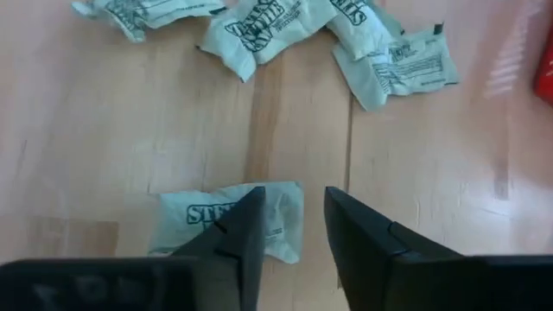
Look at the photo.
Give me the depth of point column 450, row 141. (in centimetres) Approx. 13.5 cm
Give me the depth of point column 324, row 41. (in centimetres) Approx. 12.8 cm
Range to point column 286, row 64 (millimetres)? Approx. 123 mm
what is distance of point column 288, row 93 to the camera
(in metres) Approx. 0.122 m
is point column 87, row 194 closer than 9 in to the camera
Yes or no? Yes
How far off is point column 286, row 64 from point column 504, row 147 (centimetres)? Approx. 11.7 cm
